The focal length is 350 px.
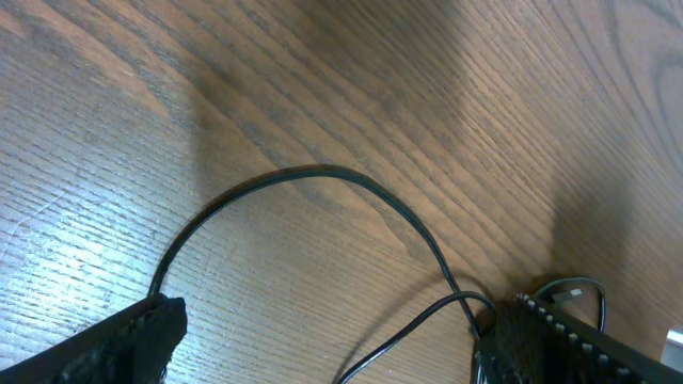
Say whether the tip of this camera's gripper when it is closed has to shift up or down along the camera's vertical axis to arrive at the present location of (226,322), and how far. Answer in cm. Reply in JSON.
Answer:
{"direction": "down", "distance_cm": 4.0}

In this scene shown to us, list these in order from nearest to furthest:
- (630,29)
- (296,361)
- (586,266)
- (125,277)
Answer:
(125,277), (296,361), (630,29), (586,266)

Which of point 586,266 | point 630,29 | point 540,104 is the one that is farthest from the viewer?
point 586,266

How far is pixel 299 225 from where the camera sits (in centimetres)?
20.1

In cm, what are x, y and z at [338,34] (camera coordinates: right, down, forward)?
(-0.3, -8.7, 19.0)

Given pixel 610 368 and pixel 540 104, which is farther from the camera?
pixel 540 104

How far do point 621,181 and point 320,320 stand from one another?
286 millimetres

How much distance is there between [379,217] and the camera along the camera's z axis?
220mm

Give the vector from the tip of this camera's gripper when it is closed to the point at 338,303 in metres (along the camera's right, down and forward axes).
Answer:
(-0.003, 0.037, 0.125)

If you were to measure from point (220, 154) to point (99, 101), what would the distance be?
5.7 cm

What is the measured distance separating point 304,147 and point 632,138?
11.43 inches

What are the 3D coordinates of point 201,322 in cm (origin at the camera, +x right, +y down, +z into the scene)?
(-7.9, 7.2, 19.1)

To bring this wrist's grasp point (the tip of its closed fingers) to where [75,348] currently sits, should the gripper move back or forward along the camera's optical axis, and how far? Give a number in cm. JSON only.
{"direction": "back", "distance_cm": 3.2}

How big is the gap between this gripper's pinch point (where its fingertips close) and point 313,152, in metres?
0.12

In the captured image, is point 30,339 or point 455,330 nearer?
point 30,339

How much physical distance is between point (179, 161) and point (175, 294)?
71 mm

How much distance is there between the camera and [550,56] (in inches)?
9.71

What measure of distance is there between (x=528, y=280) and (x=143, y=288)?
0.27 meters

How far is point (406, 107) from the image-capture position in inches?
8.36

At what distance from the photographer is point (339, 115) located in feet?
0.65

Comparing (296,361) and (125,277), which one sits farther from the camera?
(296,361)

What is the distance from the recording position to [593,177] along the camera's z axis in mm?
287

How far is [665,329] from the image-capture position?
1.221 ft

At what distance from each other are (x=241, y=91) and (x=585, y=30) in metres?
0.25

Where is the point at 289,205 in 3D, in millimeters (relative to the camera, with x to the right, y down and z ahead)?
(-31, 7, 197)

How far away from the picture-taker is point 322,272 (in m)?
0.21

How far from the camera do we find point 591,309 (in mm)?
319
